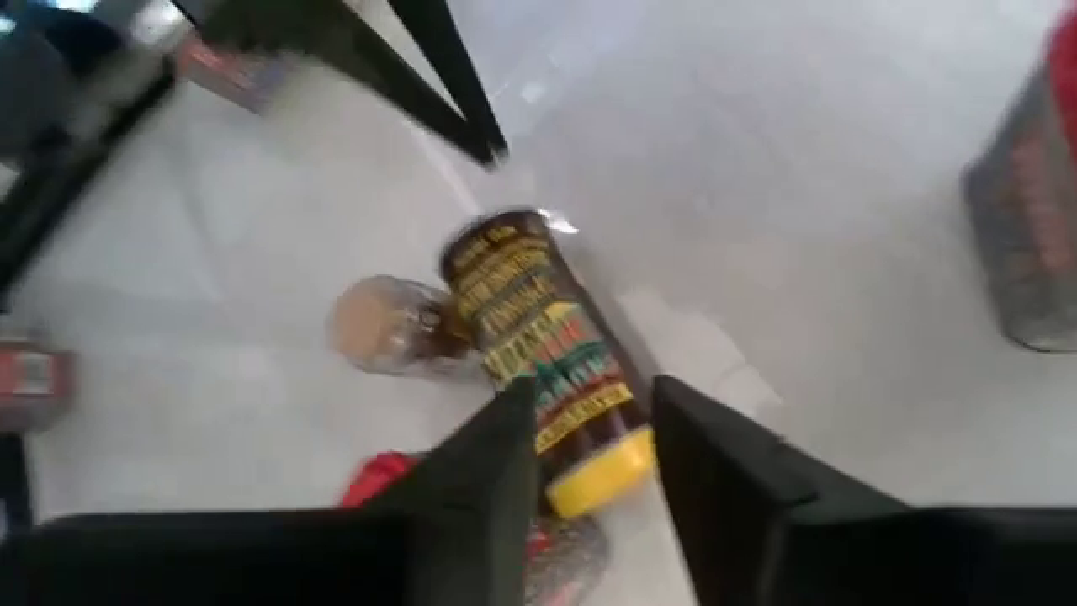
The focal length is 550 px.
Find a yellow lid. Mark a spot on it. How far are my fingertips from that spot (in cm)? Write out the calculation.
Where the fingertips would meet: pixel (599, 399), depth ≈ 10.9 cm
Yellow lid: pixel (603, 478), depth ≈ 16.6 cm
Ahead = object depth − fingertip depth = 16.6 − 10.9 = 5.7 cm
Right of the fingertips ≈ 0.7 cm
Down from the fingertips ≈ 3.4 cm
Total distance = √(ahead² + right² + down²) = √(5.7² + 0.7² + 3.4²) = 6.7 cm
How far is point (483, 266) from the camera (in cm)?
19.9
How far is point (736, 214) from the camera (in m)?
0.213
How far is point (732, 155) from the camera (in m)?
0.218
